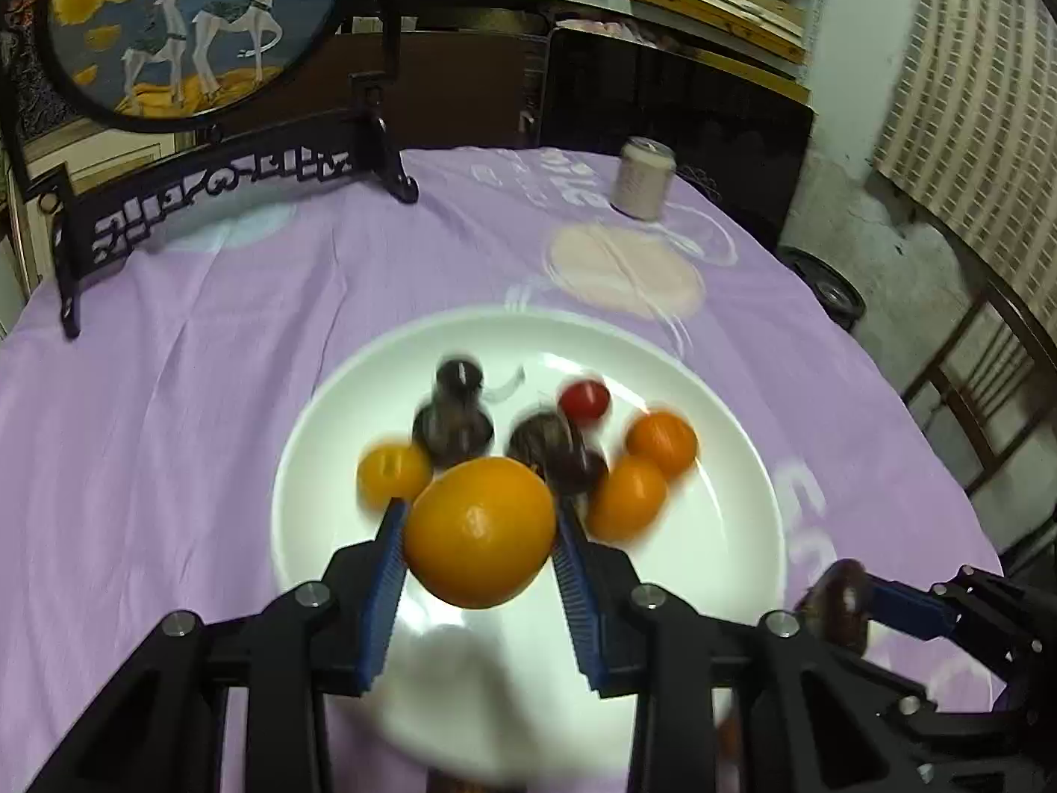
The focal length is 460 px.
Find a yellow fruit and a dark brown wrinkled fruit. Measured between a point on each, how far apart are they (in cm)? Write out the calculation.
Yellow fruit: at (480, 526), depth ≈ 9.7 cm
Dark brown wrinkled fruit: at (833, 607), depth ≈ 11.0 cm
Gap across the image ≈ 13.1 cm
Depth gap = 11.0 − 9.7 = 1.3 cm
Distance = √(gap across the image² + depth gap²) = √(13.1² + 1.3²) = 13.2 cm
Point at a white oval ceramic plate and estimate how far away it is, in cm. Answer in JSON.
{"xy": [484, 694], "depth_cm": 16.3}
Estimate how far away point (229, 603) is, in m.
0.176
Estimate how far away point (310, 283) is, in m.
0.346
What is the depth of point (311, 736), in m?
0.045
